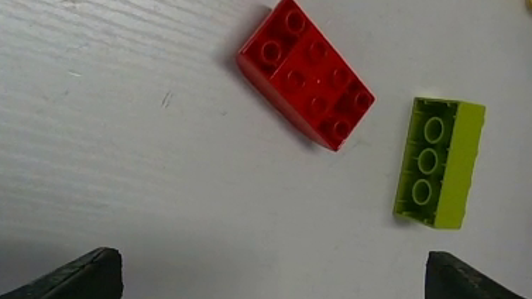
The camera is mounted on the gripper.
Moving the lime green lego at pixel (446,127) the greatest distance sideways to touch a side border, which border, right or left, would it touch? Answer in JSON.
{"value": "left"}
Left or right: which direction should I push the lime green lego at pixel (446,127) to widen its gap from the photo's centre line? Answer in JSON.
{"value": "right"}
